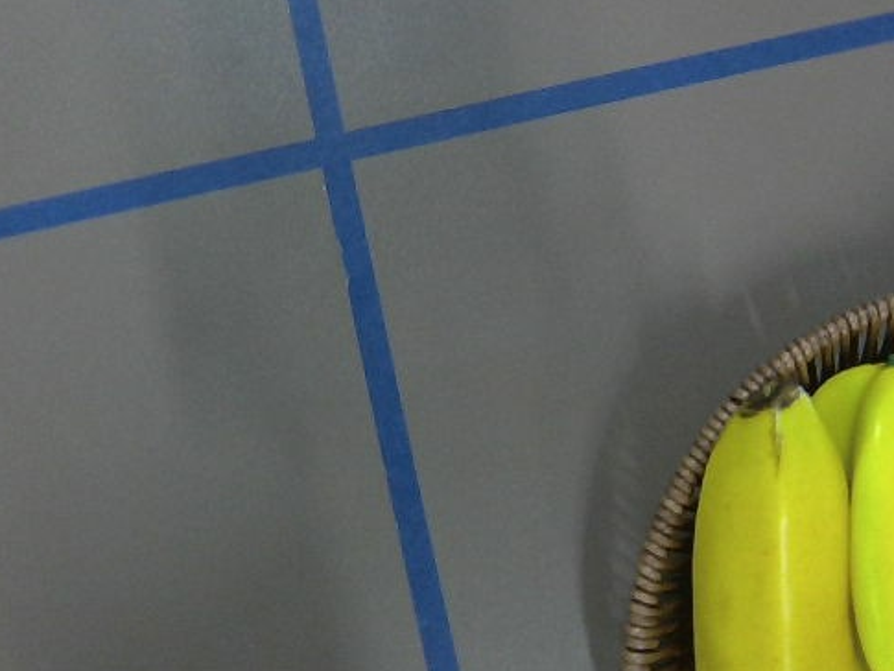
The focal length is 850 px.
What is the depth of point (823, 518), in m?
0.224
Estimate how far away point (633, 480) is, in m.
0.286
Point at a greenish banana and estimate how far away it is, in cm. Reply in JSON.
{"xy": [775, 662], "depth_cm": 22.2}
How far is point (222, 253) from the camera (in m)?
0.289
